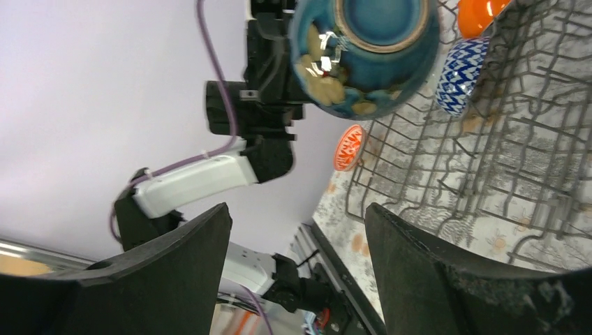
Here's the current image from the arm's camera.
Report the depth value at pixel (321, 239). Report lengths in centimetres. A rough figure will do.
77 centimetres.
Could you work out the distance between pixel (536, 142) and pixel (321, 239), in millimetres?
521 millimetres.
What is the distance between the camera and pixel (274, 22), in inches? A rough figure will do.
12 inches.
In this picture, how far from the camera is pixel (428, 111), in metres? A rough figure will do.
0.56 metres.
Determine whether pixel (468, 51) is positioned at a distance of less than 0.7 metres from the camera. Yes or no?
Yes.
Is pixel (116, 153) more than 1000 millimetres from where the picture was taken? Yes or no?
No.
